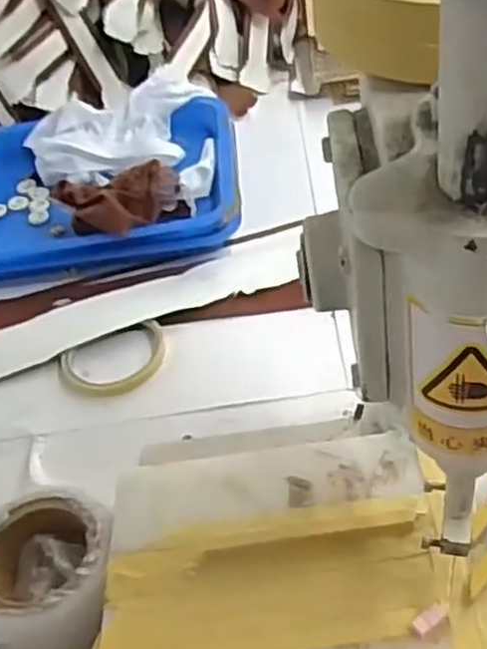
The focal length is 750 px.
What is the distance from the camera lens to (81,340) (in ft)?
2.21

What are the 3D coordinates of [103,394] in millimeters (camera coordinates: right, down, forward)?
(-115, 60, 651)

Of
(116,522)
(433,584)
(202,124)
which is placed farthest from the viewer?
(202,124)

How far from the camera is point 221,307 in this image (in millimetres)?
681

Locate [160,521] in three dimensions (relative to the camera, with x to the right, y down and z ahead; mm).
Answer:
(-52, 127, 484)

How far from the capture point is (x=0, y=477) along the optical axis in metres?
0.59

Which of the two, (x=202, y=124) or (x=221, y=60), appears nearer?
(x=202, y=124)

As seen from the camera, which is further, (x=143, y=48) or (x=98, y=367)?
(x=143, y=48)

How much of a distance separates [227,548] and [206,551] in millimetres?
13

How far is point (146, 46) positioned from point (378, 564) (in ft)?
2.27

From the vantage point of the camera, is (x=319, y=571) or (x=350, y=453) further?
(x=350, y=453)

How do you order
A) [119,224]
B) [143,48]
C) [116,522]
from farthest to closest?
[143,48] → [119,224] → [116,522]

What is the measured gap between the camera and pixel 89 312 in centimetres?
68.6

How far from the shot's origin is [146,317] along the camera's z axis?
68.1 cm

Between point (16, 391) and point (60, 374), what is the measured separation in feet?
0.12

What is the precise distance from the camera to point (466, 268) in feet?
0.78

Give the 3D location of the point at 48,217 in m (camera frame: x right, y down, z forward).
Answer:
(-0.188, -0.103, 0.789)

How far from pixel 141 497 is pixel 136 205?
312 mm

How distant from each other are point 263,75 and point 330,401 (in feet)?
1.59

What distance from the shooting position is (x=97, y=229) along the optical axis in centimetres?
71.6

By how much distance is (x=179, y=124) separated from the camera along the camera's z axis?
0.83 metres

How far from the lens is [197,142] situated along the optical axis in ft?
2.70

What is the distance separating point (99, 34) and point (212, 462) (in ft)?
2.02
